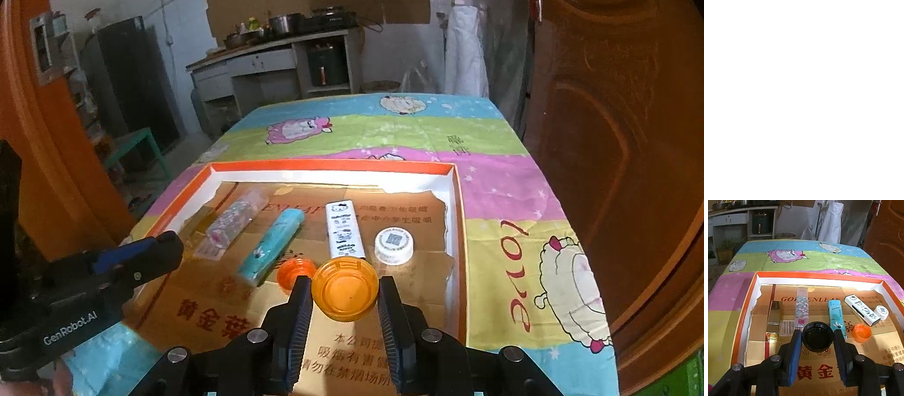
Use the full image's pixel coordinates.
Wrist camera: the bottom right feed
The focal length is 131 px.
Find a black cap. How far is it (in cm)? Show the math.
Pixel: (818, 337)
Edge pixels: (817, 321), (817, 353)
Span in the image = 353 - 321 = 32 px
Physical span: about 3.2 cm
Depth = focal length * physical span / span in the image = 131 * 3.2 / 32 = 13.1 cm
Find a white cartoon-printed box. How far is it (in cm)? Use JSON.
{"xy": [862, 309], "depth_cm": 22.9}
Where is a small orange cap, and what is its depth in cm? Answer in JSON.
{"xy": [861, 332], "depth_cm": 19.4}
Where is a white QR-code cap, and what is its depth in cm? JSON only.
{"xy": [881, 311], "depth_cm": 23.3}
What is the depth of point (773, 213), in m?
1.241
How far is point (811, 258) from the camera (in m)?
0.389
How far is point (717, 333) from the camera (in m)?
0.154
